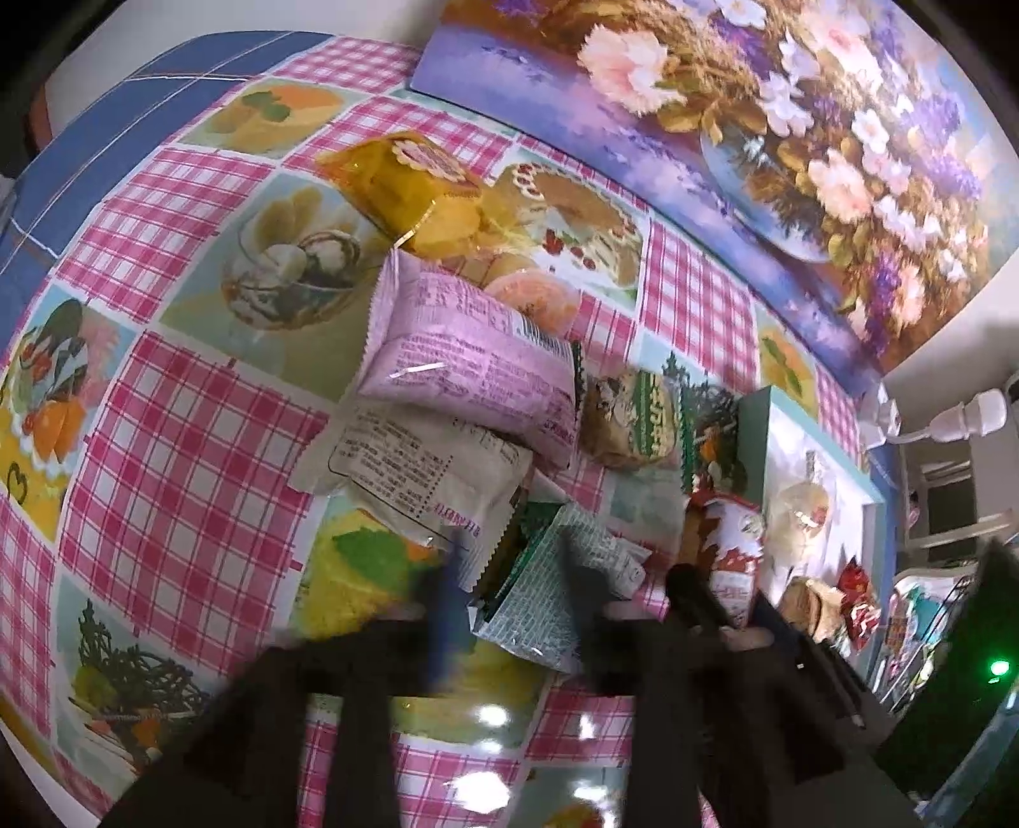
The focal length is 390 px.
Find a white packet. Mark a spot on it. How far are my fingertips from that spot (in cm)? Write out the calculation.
Where the fingertips would meet: at (507, 539), depth ≈ 13.1 cm
White packet: at (413, 465), depth ≈ 14.1 cm
Forward = object depth − fingertip depth = 14.1 − 13.1 = 1.0 cm
Right of the fingertips ≈ -3.4 cm
Down from the fingertips ≈ -2.4 cm
Straight-line distance = √(forward² + right² + down²) = √(1.0² + (-3.4)² + (-2.4)²) = 4.3 cm
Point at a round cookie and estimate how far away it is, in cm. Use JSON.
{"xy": [631, 414], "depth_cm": 18.1}
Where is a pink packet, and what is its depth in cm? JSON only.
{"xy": [470, 364], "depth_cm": 12.7}
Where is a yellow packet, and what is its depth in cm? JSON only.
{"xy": [413, 185], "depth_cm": 14.3}
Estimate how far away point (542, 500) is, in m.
0.160
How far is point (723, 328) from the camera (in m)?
0.265
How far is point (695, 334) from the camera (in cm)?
24.7
